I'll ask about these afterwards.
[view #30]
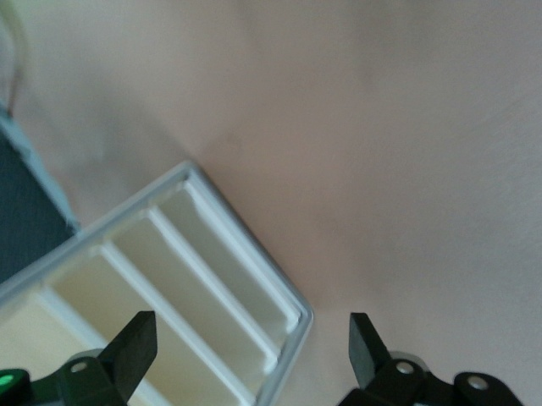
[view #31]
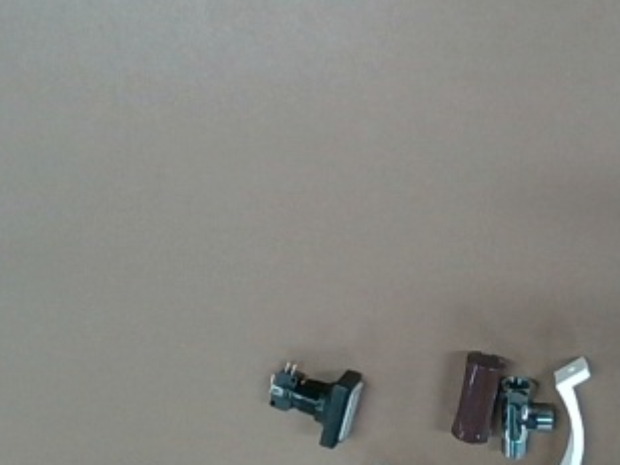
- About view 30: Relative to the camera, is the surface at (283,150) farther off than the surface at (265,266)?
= No
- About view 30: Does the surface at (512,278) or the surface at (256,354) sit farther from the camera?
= surface at (256,354)
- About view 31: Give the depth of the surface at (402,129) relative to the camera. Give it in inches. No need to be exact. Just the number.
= 22
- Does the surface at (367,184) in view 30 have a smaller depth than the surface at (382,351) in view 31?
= Yes
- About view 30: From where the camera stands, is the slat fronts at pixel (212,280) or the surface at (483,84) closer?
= surface at (483,84)
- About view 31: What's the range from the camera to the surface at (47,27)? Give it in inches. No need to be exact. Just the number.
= 23
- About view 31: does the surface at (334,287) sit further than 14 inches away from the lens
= Yes
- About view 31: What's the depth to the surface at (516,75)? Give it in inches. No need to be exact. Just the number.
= 21
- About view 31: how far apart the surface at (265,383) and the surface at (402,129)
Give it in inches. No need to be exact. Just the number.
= 9
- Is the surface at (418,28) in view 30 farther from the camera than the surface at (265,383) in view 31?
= No
